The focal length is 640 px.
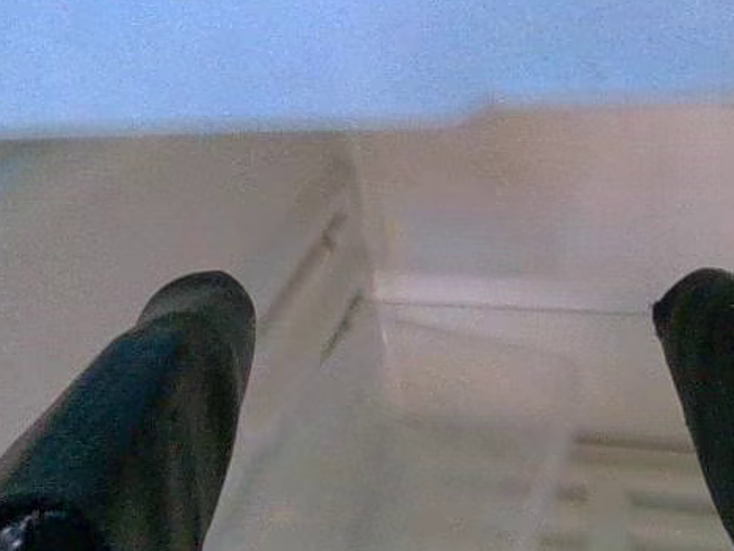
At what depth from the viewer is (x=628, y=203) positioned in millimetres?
324

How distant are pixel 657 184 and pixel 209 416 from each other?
0.29 metres

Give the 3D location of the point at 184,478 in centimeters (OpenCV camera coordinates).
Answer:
(-2.0, 2.2, 7.2)

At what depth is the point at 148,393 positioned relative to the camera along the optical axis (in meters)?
0.07

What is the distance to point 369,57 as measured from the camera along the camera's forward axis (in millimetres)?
81

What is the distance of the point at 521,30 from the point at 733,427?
0.06 meters

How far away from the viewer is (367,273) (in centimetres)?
41.9

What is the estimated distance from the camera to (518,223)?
360 millimetres

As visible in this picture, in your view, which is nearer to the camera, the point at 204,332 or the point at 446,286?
the point at 204,332

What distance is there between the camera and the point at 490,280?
0.39 metres

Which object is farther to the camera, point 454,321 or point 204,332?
point 454,321

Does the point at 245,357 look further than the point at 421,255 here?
No

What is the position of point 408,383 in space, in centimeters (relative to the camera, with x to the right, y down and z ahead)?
(3.1, 7.9, 46.3)

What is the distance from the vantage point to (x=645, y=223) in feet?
1.07

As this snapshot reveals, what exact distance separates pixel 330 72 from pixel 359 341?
34.6cm

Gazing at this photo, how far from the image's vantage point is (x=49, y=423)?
2.57 inches

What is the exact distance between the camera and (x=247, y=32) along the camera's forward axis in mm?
84

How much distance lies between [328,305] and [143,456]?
0.33m

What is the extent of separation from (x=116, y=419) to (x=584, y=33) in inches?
2.54

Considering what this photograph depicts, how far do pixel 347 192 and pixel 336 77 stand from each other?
1.007ft

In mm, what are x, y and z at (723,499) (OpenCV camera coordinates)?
(47, 30, 81)
